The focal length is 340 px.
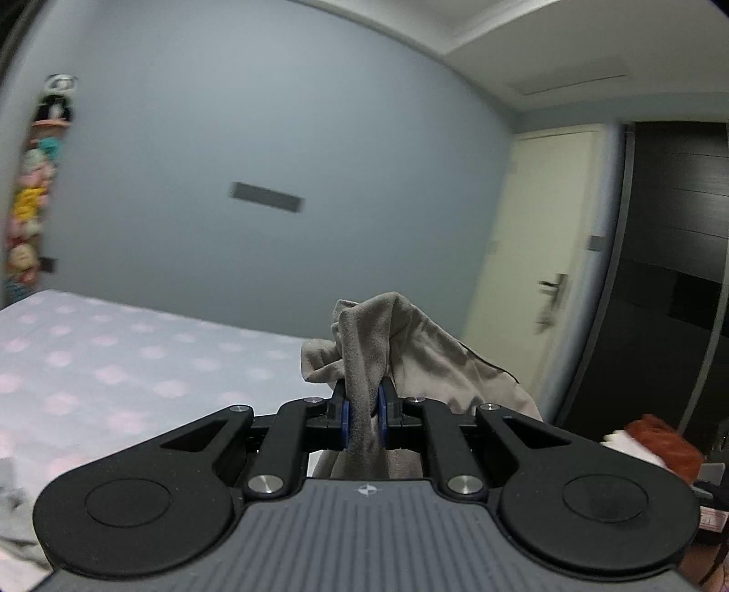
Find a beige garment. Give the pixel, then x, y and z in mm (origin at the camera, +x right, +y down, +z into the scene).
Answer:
(410, 346), at (25, 22, 186)

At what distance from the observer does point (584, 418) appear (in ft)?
5.207

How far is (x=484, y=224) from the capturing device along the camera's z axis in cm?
230.1

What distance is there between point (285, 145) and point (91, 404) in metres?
1.652

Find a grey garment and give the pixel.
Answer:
(14, 515)

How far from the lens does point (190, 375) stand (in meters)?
0.724

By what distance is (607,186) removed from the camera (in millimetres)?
1569

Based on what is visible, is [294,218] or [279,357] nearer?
[279,357]

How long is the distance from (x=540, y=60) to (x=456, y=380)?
7.590 feet

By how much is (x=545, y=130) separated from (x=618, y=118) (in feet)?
2.005

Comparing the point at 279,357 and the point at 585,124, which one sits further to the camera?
the point at 585,124

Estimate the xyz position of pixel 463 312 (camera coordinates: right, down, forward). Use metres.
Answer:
(0.708, 0.040, 2.404)

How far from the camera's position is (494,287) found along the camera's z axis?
2311 millimetres

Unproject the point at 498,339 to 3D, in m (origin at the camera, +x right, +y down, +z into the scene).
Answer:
(0.907, 0.226, 2.211)

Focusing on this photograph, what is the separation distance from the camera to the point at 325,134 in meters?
1.771

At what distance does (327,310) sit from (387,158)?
0.994m

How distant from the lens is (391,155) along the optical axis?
1.943 meters

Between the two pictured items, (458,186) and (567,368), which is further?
(458,186)

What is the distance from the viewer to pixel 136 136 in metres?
1.349

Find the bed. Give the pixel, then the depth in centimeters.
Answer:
(114, 364), 61.9 centimeters
